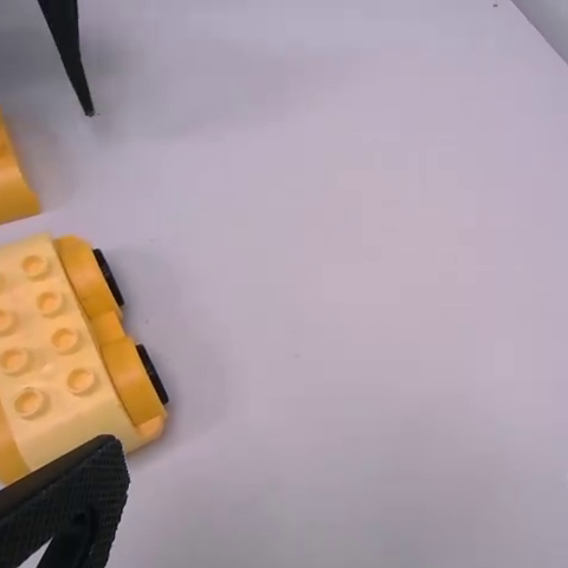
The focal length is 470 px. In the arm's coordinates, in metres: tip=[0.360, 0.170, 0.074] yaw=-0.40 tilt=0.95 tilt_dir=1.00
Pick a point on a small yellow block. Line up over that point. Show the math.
Small yellow block: pixel (0, 198)
Spot straight below the gripper: (287, 494)
Gap right in the image ≈ -0.137 m
Gap up in the image ≈ 0.118 m
Image right, in the arm's axes = (cos(yaw), sin(yaw)) = (cos(-0.40), sin(-0.40)) = (0.921, -0.389)
Image up, in the arm's axes = (-sin(yaw), cos(yaw)) = (0.389, 0.921)
Move = gap right · image right + gap up · image up = -0.137 · (0.921, -0.389) + 0.118 · (0.389, 0.921) = (-0.080, 0.162) m
New position = tip + move = (0.360, 0.170) + (-0.080, 0.162) = (0.280, 0.332) m
Length of the move = √((-0.080)² + 0.162²) = 0.181 m
Lined up already (within 0.02 m)? 0.181 ≥ 0.02, so no
